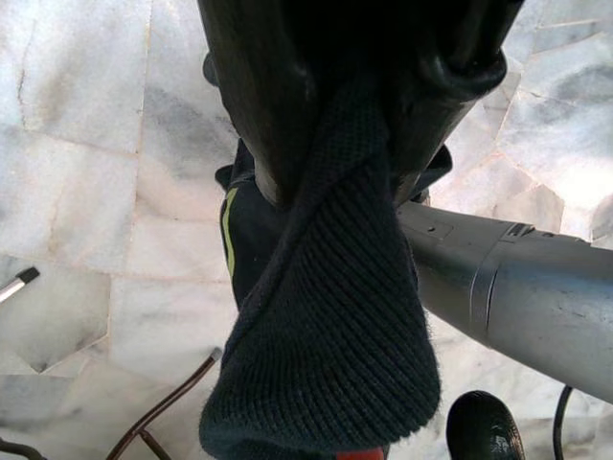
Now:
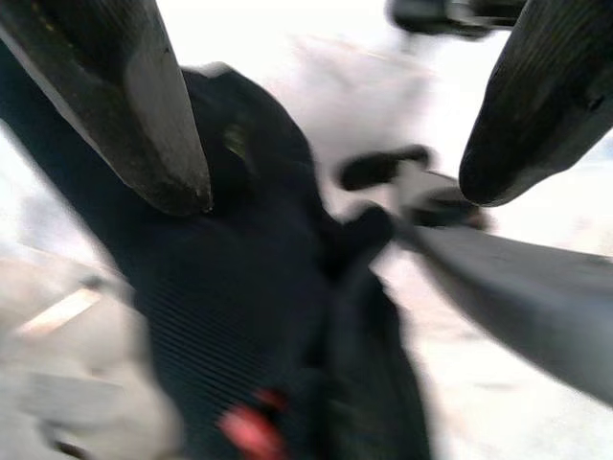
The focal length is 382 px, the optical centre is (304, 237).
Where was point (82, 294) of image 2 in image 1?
[15, 283]
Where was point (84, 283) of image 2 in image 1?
[16, 272]
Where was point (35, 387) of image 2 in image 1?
out of view
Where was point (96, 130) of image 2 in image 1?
on the gripper
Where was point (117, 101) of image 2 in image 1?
on the gripper
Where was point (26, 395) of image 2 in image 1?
out of view
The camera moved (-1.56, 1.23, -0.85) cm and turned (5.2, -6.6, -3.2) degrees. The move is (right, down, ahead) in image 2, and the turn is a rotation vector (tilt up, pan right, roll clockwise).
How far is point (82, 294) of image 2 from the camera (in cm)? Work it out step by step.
In image 1: (15, 283)
Lens distortion: small
Without the rotation = (15, 283) rotated by (-5.2, 6.6, 3.2) degrees = (73, 300)
Shift in x = 73 - 82 = -9 px, too small to triangulate
Depth ≈ 82.3 cm
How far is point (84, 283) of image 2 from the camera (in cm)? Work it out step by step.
In image 1: (16, 272)
Lens distortion: small
Without the rotation = (16, 272) rotated by (-5.2, 6.6, 3.2) degrees = (75, 289)
Shift in x = 75 - 84 = -9 px, too small to triangulate
Depth ≈ 81.7 cm
